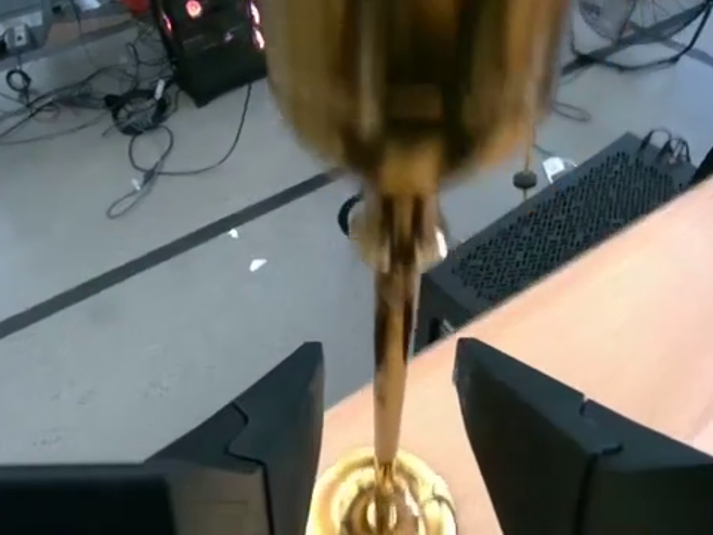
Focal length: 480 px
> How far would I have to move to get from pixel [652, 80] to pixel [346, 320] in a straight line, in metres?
1.86
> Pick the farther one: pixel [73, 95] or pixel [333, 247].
pixel [73, 95]
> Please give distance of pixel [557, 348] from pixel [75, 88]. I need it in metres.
2.62
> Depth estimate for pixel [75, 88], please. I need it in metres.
2.24
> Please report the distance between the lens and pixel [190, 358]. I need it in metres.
1.35
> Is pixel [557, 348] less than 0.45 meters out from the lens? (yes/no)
yes
